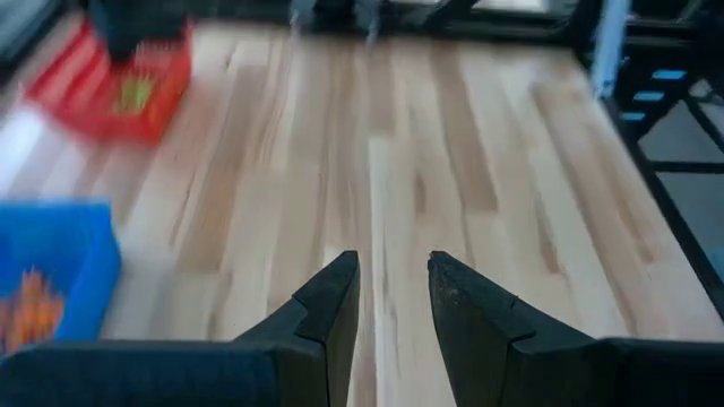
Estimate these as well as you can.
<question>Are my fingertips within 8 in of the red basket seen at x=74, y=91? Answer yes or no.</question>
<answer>No.</answer>
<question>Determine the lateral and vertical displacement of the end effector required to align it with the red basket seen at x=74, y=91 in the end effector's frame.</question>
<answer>Left 12.4 in, up 1.6 in.</answer>
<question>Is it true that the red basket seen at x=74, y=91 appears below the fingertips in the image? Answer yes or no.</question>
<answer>No.</answer>
